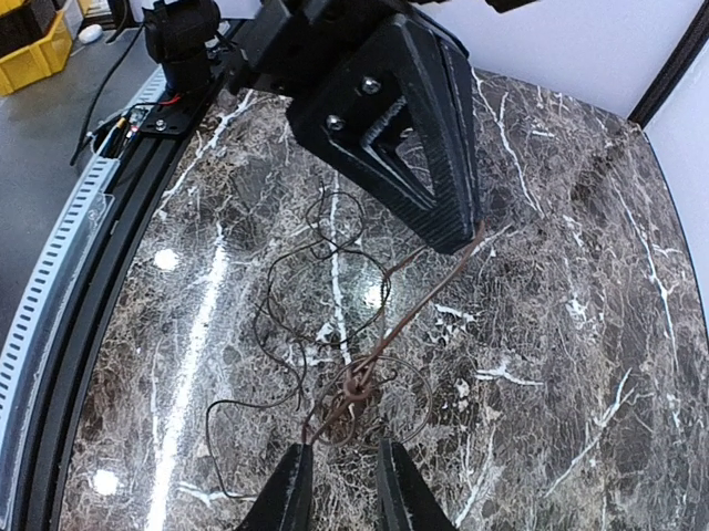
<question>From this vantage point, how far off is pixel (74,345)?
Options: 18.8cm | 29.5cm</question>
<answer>29.5cm</answer>
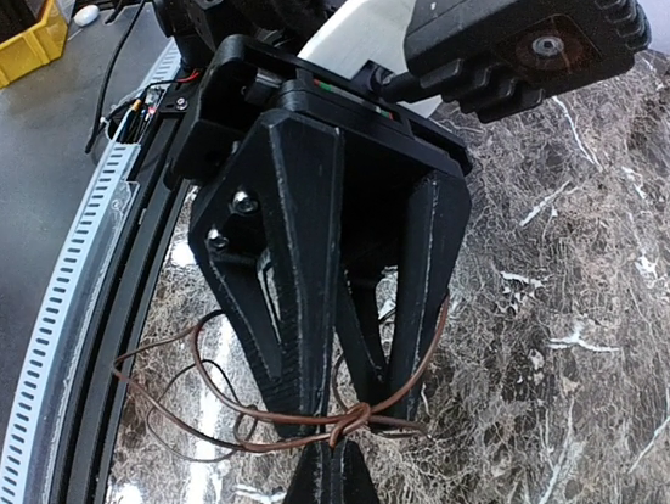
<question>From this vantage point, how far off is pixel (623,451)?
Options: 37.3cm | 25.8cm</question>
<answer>25.8cm</answer>
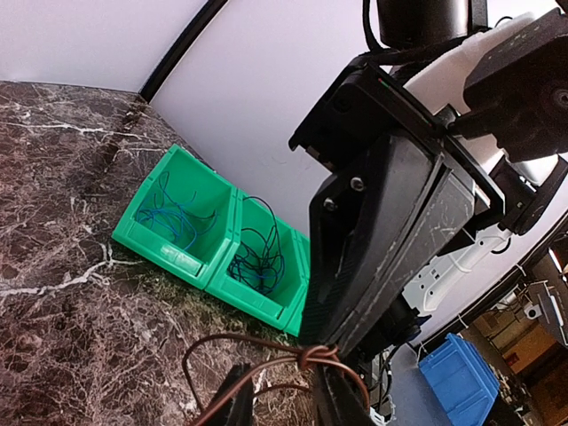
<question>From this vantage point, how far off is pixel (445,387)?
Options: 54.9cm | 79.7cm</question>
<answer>54.9cm</answer>
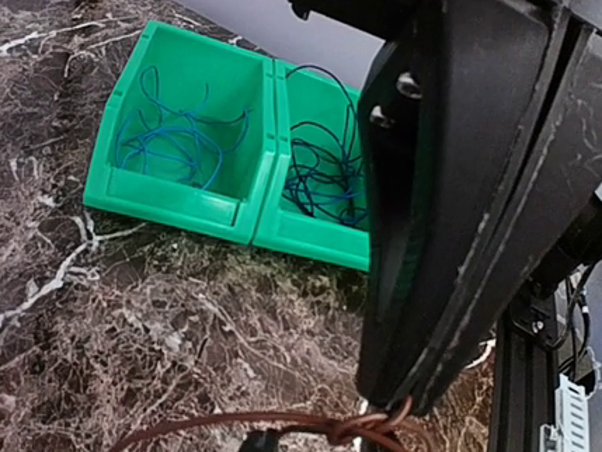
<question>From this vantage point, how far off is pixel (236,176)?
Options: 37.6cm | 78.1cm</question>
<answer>37.6cm</answer>
